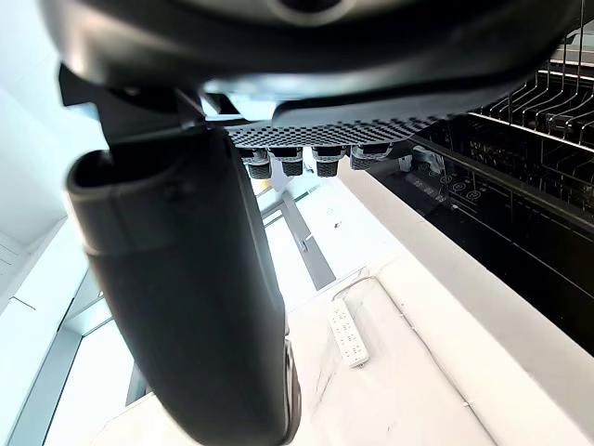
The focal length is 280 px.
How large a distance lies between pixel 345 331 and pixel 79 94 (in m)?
0.888

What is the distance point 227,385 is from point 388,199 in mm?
324

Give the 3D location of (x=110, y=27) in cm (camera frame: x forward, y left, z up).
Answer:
(3.8, 2.6, 2.7)

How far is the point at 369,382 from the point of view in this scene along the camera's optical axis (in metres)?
0.737

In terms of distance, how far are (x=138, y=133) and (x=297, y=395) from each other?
89mm

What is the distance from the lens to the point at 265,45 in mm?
41

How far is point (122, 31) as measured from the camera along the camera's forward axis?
38 millimetres

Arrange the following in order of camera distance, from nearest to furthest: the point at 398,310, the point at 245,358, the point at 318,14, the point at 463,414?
the point at 318,14
the point at 245,358
the point at 463,414
the point at 398,310

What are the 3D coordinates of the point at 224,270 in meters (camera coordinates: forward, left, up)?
(0.054, 0.015, -0.008)

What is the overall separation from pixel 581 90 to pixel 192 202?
552 millimetres

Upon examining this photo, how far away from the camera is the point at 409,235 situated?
0.300 meters

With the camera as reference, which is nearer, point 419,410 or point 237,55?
point 237,55

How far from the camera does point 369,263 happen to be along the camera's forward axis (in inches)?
39.68

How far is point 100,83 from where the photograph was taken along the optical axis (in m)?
0.045

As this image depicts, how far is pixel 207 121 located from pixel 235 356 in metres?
0.051

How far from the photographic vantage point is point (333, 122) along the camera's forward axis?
62 millimetres

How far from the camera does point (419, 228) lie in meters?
0.301

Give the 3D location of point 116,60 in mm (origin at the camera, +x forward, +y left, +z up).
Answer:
(42, 28, 25)

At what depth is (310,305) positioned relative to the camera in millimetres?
1007

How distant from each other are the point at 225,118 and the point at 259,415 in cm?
7.1

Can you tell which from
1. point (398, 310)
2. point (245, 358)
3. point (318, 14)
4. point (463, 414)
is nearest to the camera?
point (318, 14)

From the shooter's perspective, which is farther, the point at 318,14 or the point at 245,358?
the point at 245,358

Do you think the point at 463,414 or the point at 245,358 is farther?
the point at 463,414
